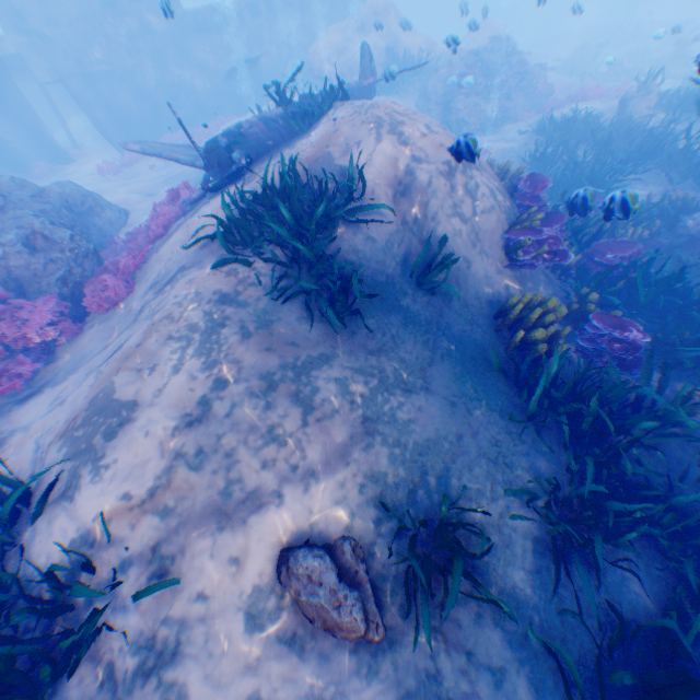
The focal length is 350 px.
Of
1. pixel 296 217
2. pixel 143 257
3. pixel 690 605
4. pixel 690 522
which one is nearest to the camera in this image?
pixel 690 605

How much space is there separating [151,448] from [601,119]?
2071 centimetres

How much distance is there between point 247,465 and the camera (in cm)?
427

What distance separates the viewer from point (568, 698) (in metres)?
3.56

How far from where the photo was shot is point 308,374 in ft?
16.7

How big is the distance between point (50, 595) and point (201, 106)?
28849 mm

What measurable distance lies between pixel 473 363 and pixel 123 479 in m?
5.29

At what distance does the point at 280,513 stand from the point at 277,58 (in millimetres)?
31528

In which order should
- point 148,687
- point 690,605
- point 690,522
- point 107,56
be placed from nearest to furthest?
point 148,687
point 690,605
point 690,522
point 107,56

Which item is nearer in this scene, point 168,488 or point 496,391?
point 168,488

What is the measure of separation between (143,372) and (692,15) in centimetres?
9885

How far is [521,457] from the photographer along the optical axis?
5.10 meters

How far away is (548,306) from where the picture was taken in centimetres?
588

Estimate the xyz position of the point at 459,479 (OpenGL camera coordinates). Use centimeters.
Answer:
(151, -179, -482)

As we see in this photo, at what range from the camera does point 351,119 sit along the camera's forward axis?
7172mm

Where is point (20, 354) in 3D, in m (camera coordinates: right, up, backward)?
(-6.96, -0.10, -7.39)

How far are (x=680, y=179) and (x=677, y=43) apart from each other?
71.2 ft

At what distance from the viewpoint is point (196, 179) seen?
51.0 feet

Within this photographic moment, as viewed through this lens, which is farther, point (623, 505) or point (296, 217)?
point (296, 217)

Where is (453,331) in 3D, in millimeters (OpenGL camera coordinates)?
(1835, 320, -6215)

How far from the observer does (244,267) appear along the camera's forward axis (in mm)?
6086

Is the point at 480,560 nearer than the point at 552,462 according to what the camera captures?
Yes

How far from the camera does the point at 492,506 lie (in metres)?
4.69
